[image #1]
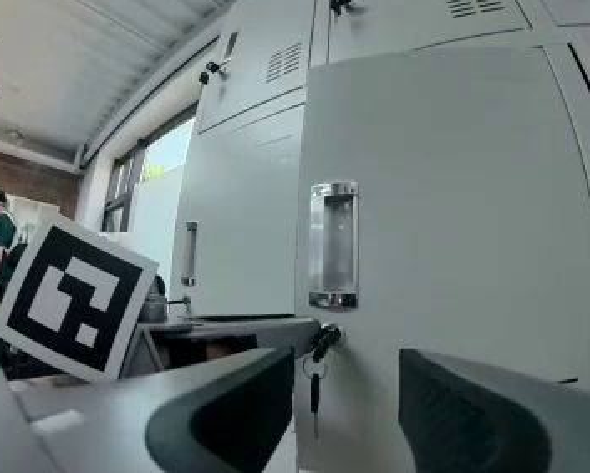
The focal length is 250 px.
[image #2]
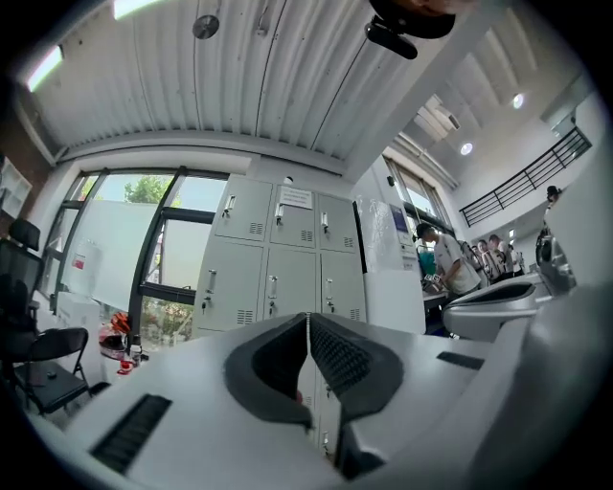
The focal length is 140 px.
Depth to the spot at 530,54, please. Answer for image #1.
Approximately 0.145 m.
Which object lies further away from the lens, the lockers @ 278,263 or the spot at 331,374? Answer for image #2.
The lockers @ 278,263 is the farther one.
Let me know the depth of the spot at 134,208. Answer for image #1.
2.645 m or so.
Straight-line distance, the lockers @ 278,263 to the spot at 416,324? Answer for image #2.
Close to 1.015 m.
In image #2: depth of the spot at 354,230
It's roughly 0.971 m from the lens.
